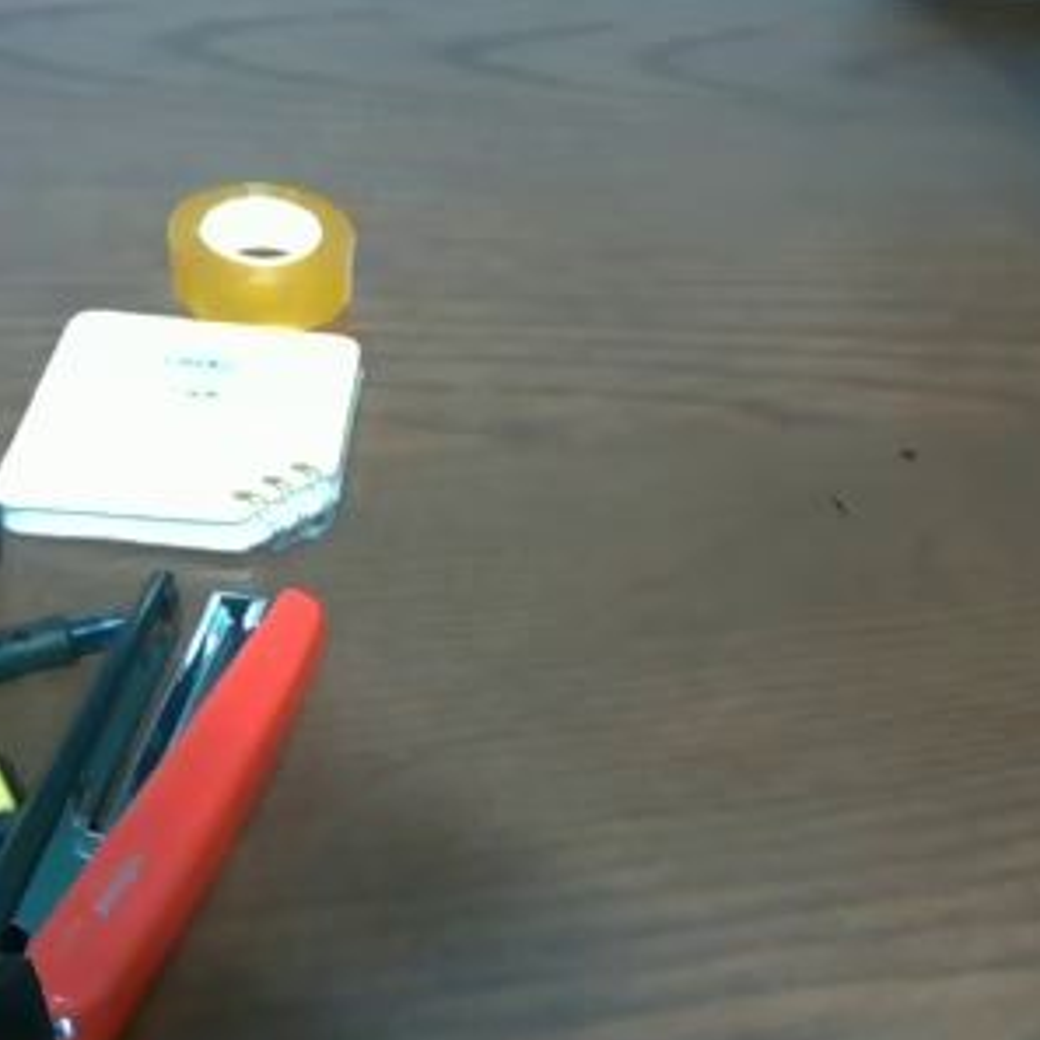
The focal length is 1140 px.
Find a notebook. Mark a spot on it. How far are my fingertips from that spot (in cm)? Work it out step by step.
Where the fingertips would meet: pixel (552, 1019), depth: about 9.5 cm
Notebook: pixel (187, 425), depth: about 29.2 cm
Forward = object depth - fingertip depth = 29.2 - 9.5 = 19.7 cm
Right of the fingertips: about -9.6 cm
Down from the fingertips: about -8.3 cm
Total distance = sqrt(forward^2 + right^2 + down^2) = sqrt(19.7^2 + (-9.6)^2 + (-8.3)^2) = 23.4 cm
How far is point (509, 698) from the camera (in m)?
0.270
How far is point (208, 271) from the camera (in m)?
0.329
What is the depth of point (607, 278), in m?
0.392
